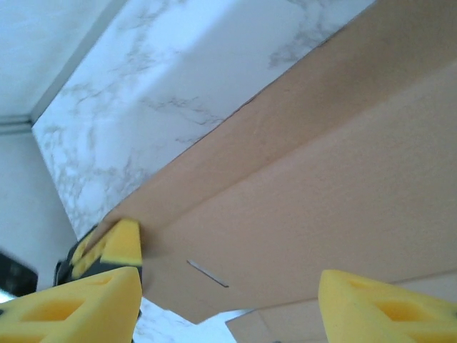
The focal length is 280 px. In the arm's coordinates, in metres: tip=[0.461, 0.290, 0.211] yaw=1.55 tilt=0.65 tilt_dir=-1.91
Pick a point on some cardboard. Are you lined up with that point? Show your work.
Cardboard: pixel (329, 173)
Going straight down, the gripper lands at: (334, 195)
Offset right in the picture ≈ -0.002 m
Offset up in the picture ≈ 0.016 m
Picture right, in the arm's axes = (cos(yaw), sin(yaw)) = (cos(1.55), sin(1.55)) = (0.021, 1.000)
Picture up, in the arm's axes = (-sin(yaw), cos(yaw)) = (-1.000, 0.021)
Move = offset right × picture right + offset up × picture up = -0.002 × (0.021, 1.000) + 0.016 × (-1.000, 0.021) = (-0.016, -0.002) m
Goal = tip + move = (0.461, 0.290) + (-0.016, -0.002) = (0.445, 0.288) m
Distance to move = √((-0.016)² + (-0.002)²) = 0.016 m
Lined up (within 0.02 m)? 0.016 < 0.02, so yes
